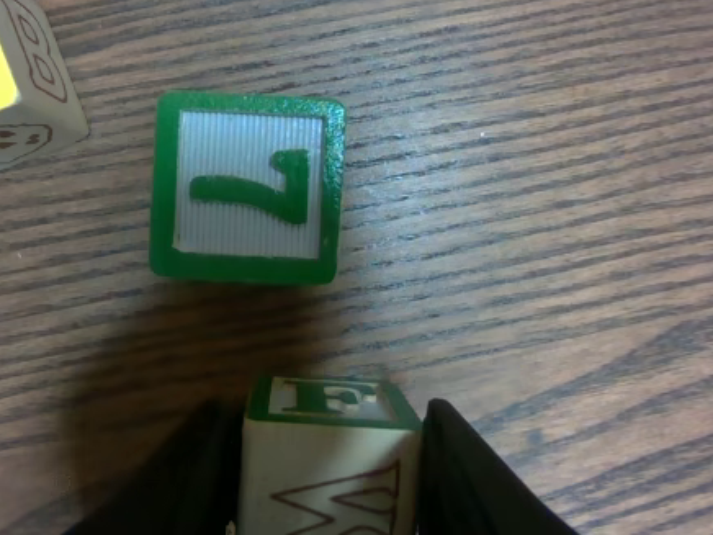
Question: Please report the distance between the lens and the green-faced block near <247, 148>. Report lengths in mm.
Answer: ~83 mm

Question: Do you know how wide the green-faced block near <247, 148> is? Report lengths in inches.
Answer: ~1.1 in

